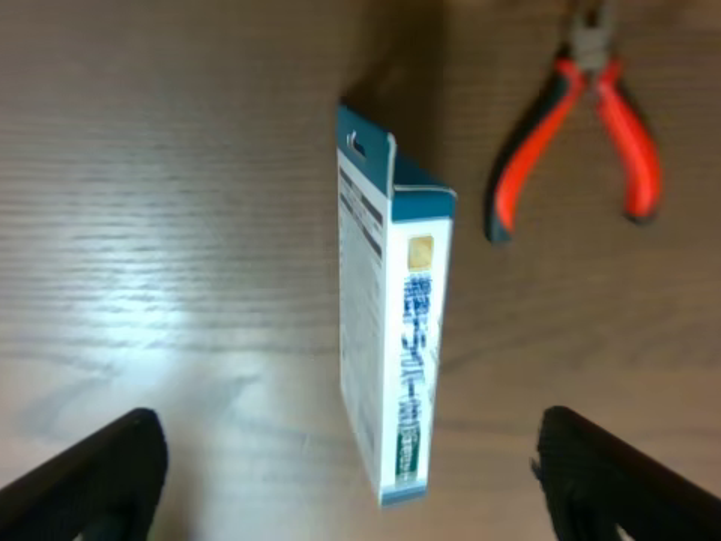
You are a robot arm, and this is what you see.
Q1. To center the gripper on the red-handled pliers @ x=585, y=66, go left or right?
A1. Right, that's it.

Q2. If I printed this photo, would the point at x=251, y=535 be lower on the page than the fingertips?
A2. Yes.

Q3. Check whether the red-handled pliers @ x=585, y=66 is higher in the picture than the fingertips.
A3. Yes.

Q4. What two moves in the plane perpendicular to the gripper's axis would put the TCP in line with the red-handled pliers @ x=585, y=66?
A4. You'd move 9.8 cm to the right and 6.4 cm up.

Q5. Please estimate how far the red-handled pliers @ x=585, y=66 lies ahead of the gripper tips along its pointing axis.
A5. That'd be 14.3 cm.

